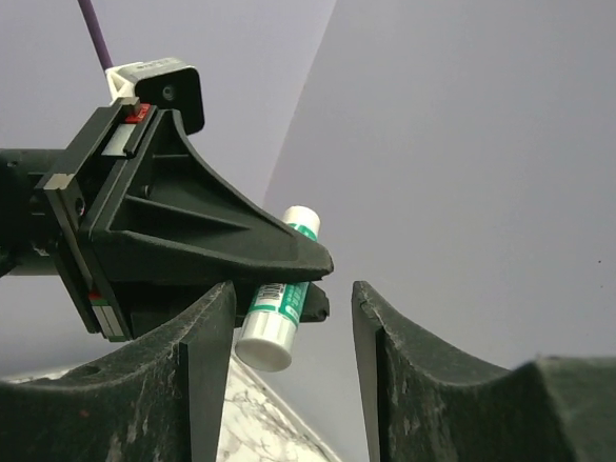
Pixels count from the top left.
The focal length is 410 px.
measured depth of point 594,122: 20.4 inches
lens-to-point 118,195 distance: 5.9 inches
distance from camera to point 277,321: 5.5 inches
